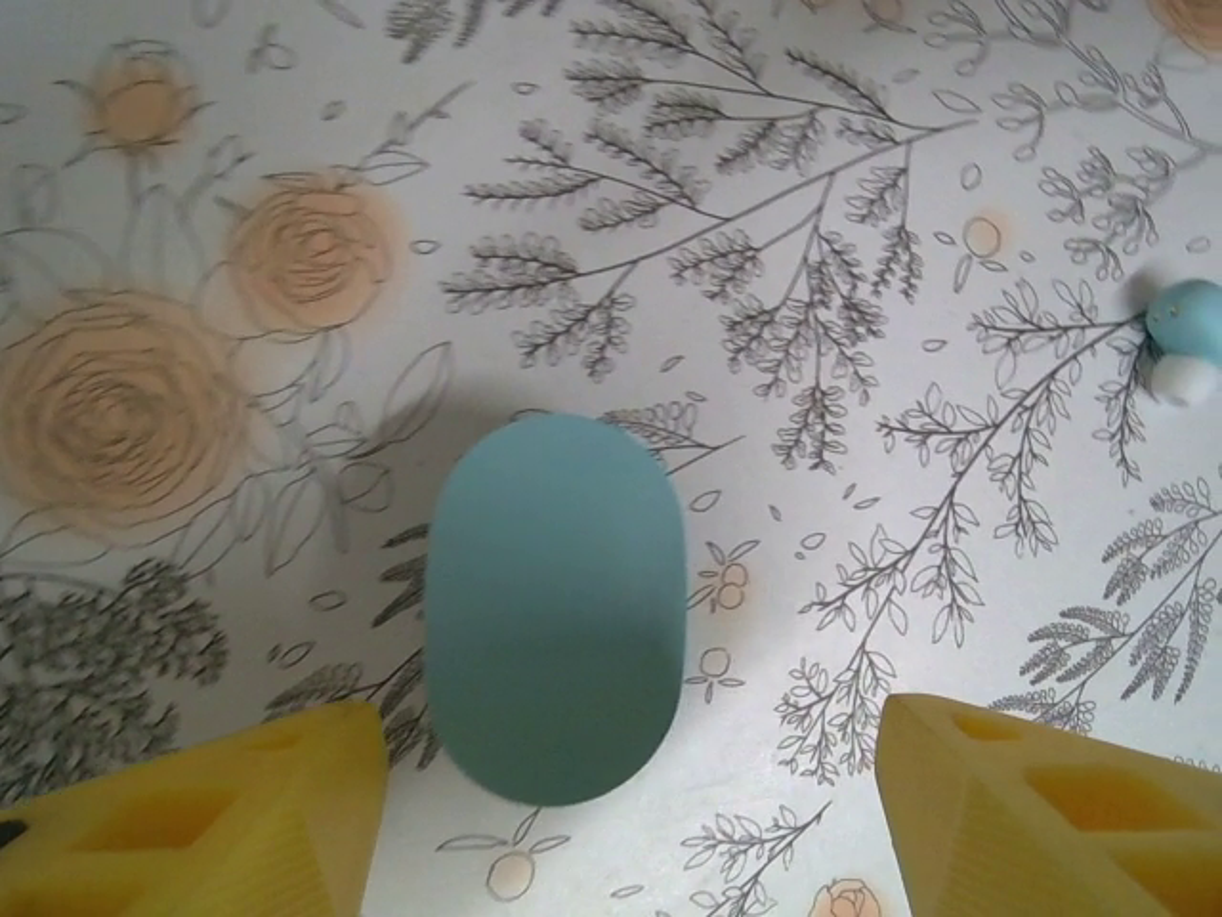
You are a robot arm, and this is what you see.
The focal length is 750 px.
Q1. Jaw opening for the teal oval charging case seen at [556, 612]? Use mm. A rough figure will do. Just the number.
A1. 40

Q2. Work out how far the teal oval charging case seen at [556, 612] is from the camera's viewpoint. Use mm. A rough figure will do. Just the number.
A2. 112

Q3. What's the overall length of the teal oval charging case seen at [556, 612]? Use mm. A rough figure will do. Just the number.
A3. 59

